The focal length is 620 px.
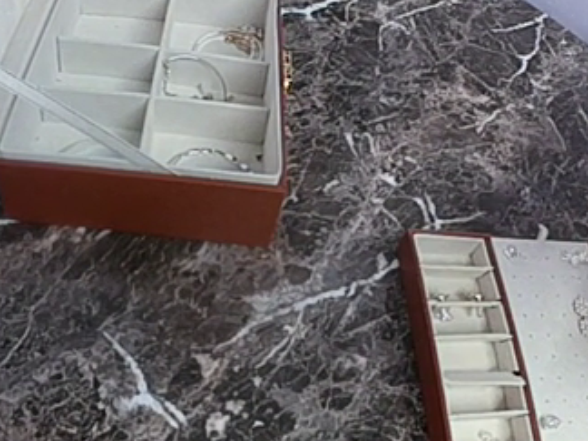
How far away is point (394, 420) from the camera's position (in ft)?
1.132

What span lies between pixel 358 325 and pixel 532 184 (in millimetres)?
216

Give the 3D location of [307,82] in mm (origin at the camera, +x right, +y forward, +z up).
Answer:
(12, 505, 113)

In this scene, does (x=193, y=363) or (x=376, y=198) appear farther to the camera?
(x=376, y=198)

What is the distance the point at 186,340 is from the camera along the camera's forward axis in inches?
13.69

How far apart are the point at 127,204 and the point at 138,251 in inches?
1.31

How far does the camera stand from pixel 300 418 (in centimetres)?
33.4

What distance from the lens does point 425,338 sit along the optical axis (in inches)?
14.20

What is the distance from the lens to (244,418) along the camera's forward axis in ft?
1.073

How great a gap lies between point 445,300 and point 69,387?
8.92 inches

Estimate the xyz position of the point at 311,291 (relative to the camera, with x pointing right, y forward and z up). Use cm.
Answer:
(1.1, 38.6, -4.4)

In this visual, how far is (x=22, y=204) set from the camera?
35.7 cm

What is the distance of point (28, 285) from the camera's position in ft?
1.136

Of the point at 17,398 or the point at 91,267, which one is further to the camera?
the point at 91,267

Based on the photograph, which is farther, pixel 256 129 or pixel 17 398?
pixel 256 129

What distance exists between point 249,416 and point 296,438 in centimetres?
2.9

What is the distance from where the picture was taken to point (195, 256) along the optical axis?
383 millimetres

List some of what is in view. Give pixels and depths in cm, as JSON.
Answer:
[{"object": "tabletop", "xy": [6, 403], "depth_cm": 30.1}]
